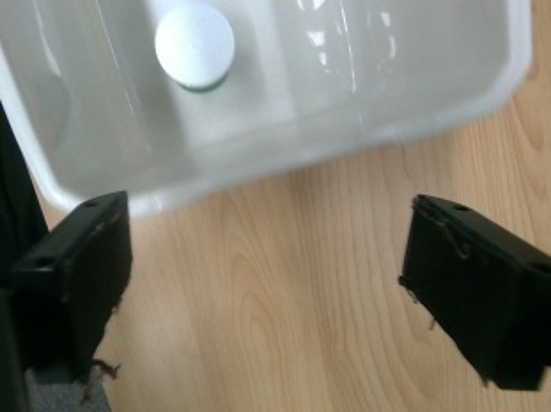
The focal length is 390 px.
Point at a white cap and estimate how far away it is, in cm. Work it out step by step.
Position in the image: (195, 41)
Endpoints: (162, 63), (230, 29)
Apparent size = sqrt((230 - 162)**2 + (63 - 29)**2) = 76 px
Actual size ~ 3.6 cm
Depth = focal length * actual size / apparent size = 390 * 3.6 / 76 = 18.5 cm
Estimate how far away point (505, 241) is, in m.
0.08
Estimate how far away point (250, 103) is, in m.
0.25
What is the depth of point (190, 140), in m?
0.26
